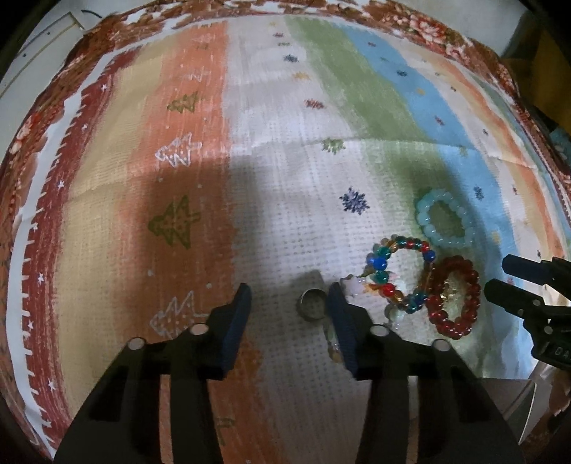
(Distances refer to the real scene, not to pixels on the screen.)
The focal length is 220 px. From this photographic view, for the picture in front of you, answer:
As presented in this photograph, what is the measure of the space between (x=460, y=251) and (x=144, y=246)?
264mm

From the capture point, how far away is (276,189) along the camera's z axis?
155mm

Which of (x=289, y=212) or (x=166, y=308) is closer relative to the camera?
(x=166, y=308)

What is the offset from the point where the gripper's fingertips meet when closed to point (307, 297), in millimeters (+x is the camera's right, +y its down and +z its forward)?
(12, 4, 2)

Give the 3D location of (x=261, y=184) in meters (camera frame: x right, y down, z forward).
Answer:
(-0.020, -0.037, 0.156)

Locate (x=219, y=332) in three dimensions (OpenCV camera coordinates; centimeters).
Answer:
(-2.8, 3.8, 7.8)

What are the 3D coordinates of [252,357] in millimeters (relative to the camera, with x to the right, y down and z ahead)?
(-22, 72, 115)

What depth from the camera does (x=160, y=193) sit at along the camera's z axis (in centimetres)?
14.5

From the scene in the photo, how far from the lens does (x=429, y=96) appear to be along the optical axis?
24.0 centimetres

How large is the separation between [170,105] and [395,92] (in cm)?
28.1

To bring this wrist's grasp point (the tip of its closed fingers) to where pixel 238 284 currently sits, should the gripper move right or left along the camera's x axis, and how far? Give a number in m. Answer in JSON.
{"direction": "left", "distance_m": 0.031}

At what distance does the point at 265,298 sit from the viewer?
0.424 ft

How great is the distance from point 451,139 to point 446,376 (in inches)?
11.40

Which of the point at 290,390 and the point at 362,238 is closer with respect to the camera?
the point at 290,390

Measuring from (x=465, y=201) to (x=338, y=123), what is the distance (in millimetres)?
159

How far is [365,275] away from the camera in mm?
141

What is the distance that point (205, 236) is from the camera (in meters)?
0.14

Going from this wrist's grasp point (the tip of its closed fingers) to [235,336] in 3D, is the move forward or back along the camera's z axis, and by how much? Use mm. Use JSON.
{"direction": "back", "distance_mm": 45}

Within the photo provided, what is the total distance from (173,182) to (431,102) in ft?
1.16

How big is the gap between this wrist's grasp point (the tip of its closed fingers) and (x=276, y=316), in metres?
0.02

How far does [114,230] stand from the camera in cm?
13.1

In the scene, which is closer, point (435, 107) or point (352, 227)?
point (352, 227)

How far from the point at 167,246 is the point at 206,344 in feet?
0.28

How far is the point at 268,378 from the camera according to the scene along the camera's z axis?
0.362 feet

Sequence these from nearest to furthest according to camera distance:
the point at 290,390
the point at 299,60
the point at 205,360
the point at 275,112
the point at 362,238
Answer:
the point at 205,360 → the point at 290,390 → the point at 362,238 → the point at 275,112 → the point at 299,60

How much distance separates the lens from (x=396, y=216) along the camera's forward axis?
0.16 meters

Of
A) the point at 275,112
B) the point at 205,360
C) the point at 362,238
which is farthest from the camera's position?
the point at 275,112
